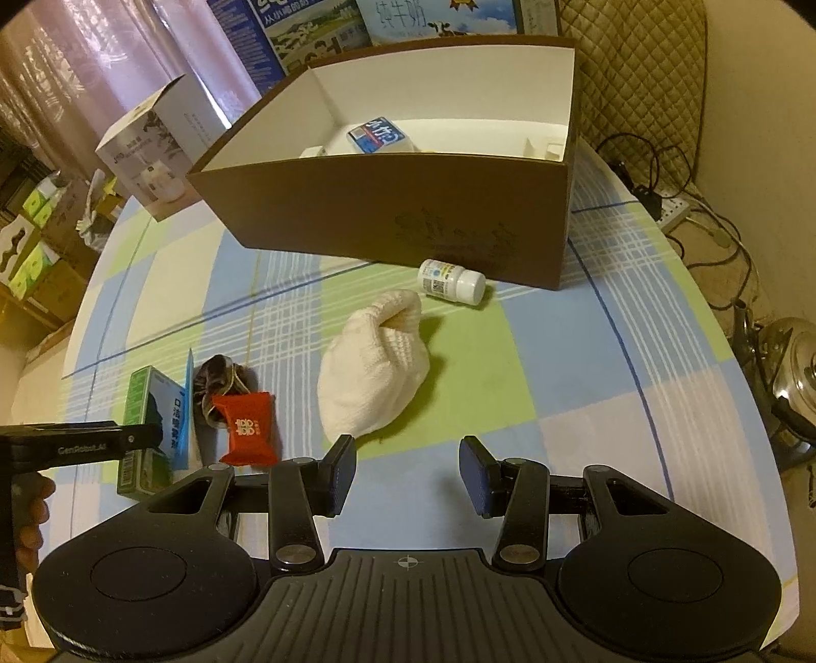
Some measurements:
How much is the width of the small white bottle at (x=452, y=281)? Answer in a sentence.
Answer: The real-world width of the small white bottle at (x=452, y=281) is close to 1.1 inches.
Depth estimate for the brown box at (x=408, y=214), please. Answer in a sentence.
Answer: The brown box at (x=408, y=214) has a depth from the camera of 10.2 inches.
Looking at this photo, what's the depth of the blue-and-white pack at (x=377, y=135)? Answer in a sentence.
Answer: In this image, the depth of the blue-and-white pack at (x=377, y=135) is roughly 14.9 inches.
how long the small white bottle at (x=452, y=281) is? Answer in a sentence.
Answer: The estimated length of the small white bottle at (x=452, y=281) is 2.0 inches.
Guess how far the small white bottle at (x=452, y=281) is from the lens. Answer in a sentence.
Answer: Relative to the camera, the small white bottle at (x=452, y=281) sits at a depth of 10.8 inches.
